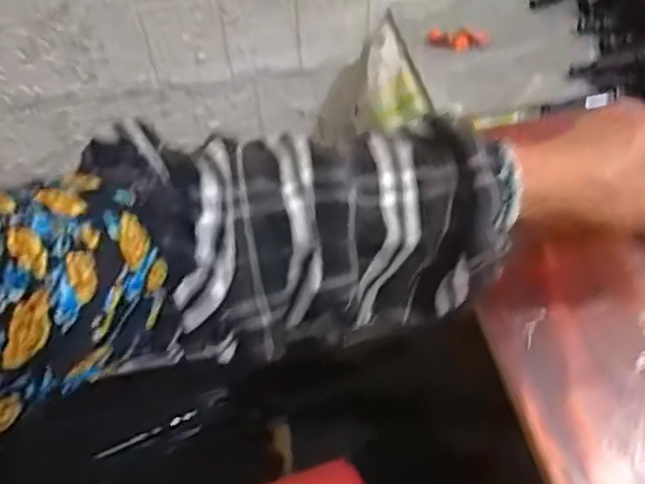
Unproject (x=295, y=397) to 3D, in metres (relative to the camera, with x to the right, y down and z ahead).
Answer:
(-0.050, 0.315, 1.222)

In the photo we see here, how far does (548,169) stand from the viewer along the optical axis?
33.3cm

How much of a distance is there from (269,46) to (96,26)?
174 mm

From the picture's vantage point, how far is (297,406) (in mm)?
1218

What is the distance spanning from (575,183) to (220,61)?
0.451 meters

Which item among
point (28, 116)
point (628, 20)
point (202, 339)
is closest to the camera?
point (202, 339)

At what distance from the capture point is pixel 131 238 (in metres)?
0.247

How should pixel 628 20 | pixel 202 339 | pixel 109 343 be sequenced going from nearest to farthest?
pixel 109 343 < pixel 202 339 < pixel 628 20

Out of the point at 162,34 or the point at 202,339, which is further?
the point at 162,34

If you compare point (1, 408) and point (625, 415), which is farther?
point (625, 415)

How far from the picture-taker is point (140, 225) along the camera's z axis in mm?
255

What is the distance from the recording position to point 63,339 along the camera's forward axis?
221 millimetres

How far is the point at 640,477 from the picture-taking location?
1.007ft

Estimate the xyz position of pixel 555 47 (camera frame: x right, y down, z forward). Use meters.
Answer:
(0.236, -0.196, 0.566)

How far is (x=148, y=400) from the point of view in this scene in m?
1.077

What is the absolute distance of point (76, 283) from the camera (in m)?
0.224

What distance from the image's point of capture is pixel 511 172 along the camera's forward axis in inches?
12.39

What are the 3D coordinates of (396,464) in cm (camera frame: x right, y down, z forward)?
(15.0, 43.8, 117.2)

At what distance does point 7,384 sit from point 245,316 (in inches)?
4.21

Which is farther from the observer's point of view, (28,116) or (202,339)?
(28,116)

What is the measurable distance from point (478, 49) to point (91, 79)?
41.4 cm

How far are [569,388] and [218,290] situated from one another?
8.33 inches

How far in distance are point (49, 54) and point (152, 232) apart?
1.531 ft
